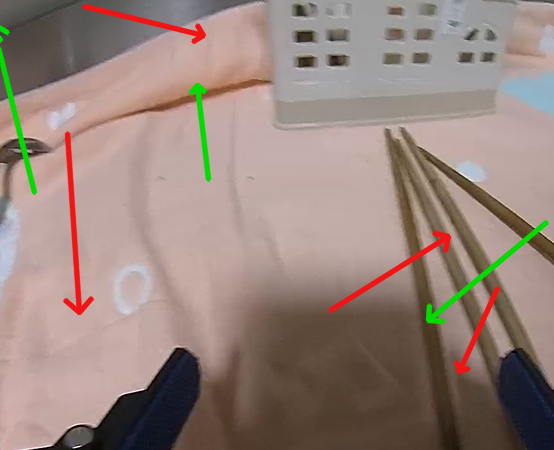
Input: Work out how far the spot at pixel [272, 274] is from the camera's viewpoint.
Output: Around 0.198 m.
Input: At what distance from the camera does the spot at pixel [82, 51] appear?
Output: Around 0.320 m.
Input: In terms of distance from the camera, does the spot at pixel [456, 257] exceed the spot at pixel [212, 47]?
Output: No.
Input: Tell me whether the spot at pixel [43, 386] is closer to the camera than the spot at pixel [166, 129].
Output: Yes.
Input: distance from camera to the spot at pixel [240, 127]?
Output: Around 0.302 m.
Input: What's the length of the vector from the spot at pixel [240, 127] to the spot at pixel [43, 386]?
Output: Around 0.224 m.
